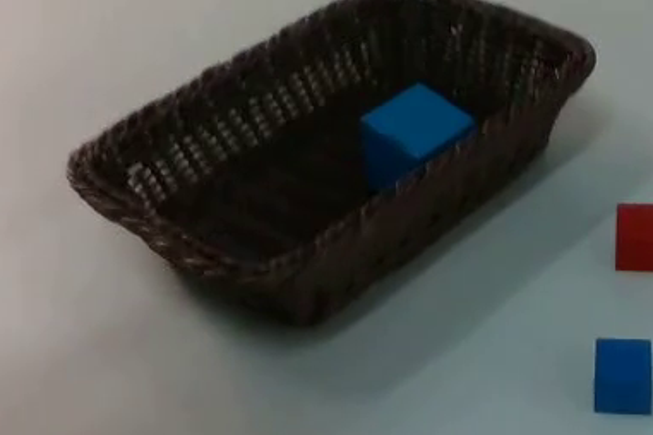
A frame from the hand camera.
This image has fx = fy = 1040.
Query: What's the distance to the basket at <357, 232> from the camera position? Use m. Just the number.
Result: 0.537
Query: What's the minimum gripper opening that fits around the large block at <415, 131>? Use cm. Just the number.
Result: 6.3
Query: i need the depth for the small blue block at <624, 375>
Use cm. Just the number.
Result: 51.3
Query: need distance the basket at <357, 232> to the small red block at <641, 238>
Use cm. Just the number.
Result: 16.3
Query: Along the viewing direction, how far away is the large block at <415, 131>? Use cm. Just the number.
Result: 60.6
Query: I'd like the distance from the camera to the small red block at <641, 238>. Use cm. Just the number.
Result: 59.0
